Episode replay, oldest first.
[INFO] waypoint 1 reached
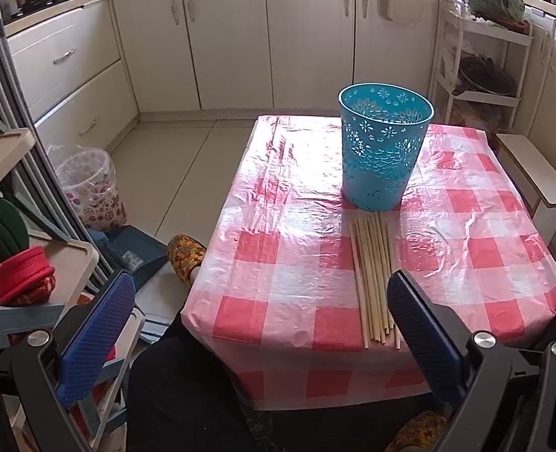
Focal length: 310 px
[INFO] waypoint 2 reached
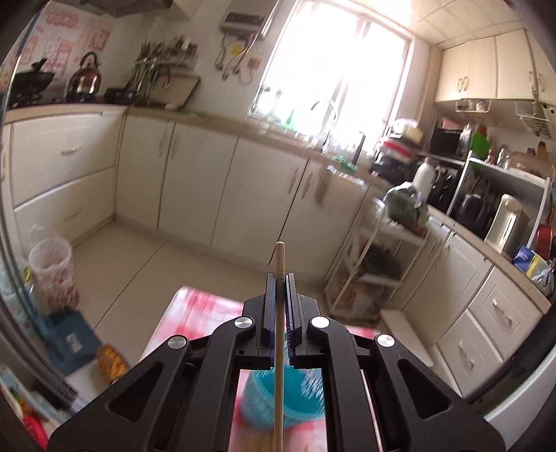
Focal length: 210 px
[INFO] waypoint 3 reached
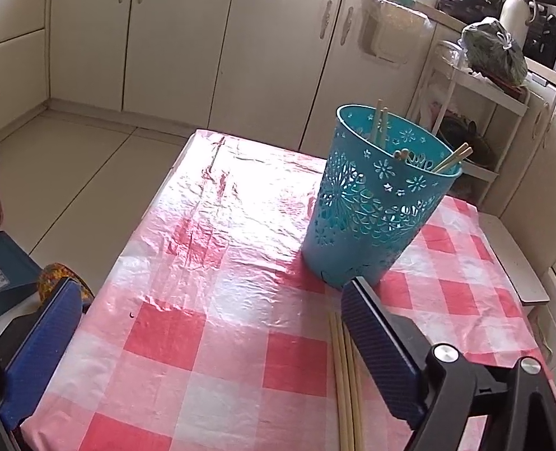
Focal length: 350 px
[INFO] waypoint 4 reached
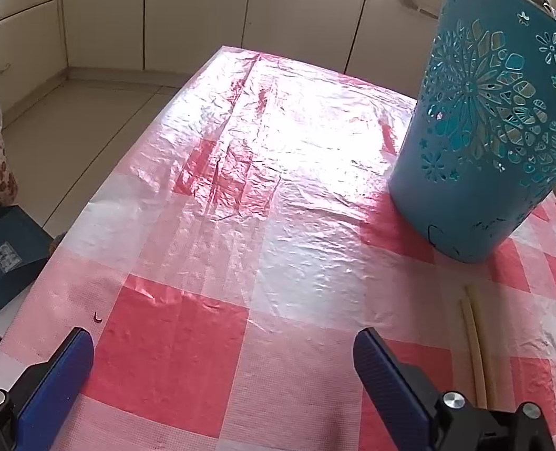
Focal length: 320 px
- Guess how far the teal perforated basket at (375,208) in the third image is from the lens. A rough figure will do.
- 28 cm, roughly.
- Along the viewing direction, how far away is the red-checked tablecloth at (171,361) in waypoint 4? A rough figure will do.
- Roughly 11 cm.
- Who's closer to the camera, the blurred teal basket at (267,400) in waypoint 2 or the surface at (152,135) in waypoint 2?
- Closer: the blurred teal basket at (267,400) in waypoint 2
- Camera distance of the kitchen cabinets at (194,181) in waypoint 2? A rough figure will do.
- Its depth is about 107 cm.
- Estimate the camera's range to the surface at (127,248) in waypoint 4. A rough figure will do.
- The camera is 13 cm from the surface at (127,248) in waypoint 4.
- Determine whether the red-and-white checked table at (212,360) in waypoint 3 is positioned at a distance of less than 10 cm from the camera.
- nope
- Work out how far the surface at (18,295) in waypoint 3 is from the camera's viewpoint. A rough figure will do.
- About 60 cm from the camera.
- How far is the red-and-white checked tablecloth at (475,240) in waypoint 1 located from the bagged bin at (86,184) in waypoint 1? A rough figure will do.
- Straight line: 98 cm.
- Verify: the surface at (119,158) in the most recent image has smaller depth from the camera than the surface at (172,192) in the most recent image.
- nope
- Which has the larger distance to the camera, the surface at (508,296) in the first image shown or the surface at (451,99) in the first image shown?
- It's the surface at (451,99) in the first image shown.
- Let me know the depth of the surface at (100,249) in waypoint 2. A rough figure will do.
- I'd say 91 cm.
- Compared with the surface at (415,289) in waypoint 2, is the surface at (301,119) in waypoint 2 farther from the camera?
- yep
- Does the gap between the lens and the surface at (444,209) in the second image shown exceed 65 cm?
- yep
